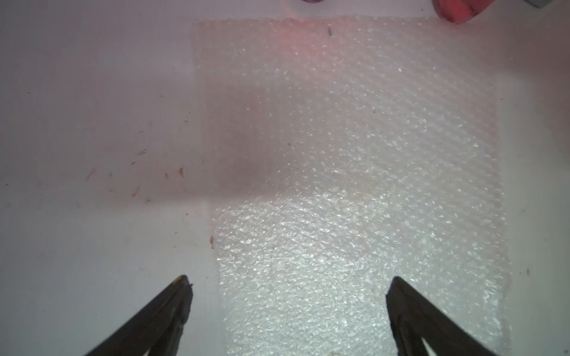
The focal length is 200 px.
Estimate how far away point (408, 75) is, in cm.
19.9
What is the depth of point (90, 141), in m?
0.163
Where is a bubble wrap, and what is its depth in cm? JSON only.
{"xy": [349, 108], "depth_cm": 19.1}
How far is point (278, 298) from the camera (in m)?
0.185
